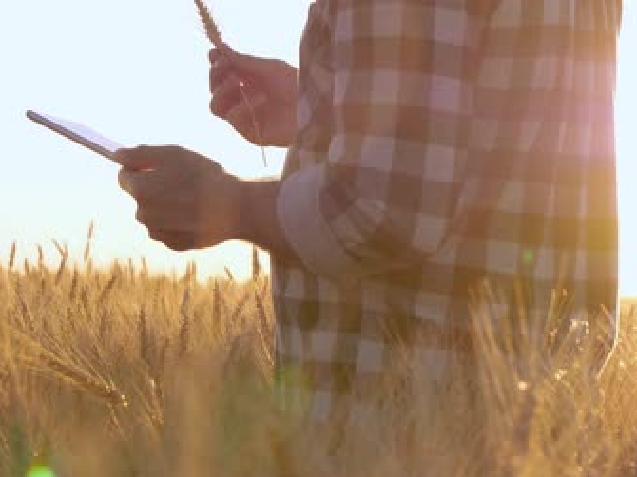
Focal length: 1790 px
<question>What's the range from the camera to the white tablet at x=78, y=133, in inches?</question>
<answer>77.6 in.</answer>
